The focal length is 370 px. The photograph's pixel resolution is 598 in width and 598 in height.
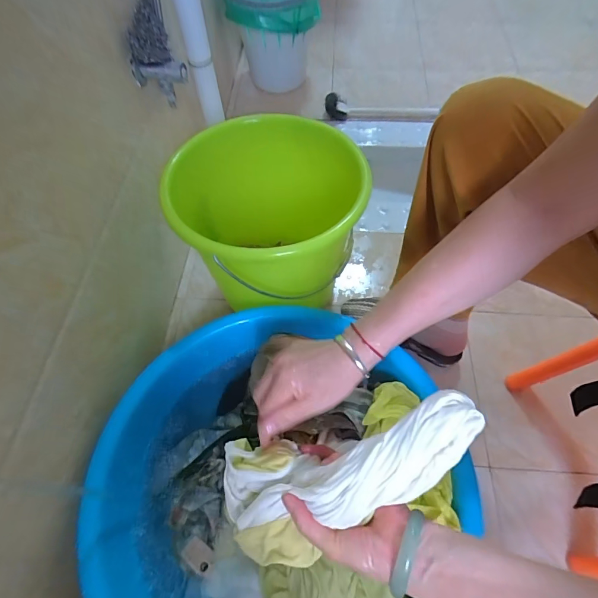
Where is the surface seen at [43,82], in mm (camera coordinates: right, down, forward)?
(-286, -243, 422)

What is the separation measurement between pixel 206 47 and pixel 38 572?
86.9 centimetres

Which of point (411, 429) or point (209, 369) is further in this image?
point (209, 369)

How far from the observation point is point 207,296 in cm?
81.6

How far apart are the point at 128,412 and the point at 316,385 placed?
34.1cm

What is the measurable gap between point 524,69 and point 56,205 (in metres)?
1.49

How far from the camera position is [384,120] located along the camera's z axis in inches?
44.11

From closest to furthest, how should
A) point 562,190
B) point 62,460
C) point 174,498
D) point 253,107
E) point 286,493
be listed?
1. point 562,190
2. point 286,493
3. point 62,460
4. point 174,498
5. point 253,107

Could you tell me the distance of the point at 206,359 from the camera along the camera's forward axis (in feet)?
2.01

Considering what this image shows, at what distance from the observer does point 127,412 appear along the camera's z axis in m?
0.56

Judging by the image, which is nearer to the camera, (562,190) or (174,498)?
(562,190)

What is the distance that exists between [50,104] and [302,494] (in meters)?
0.51

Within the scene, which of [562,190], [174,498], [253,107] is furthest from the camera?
[253,107]

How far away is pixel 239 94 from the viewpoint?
1.09 meters

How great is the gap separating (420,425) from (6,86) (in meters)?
0.51

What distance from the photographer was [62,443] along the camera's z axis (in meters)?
0.49

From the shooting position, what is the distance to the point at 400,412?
499 millimetres

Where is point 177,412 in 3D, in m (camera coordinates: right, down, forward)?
(-0.196, 0.184, 0.610)

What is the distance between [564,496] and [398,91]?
1165 millimetres

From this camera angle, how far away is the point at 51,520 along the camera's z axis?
1.506 ft

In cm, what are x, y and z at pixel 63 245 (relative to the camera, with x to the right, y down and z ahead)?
(-29.6, -6.7, 47.4)

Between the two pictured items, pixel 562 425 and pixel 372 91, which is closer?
pixel 562 425

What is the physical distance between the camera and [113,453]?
539 mm
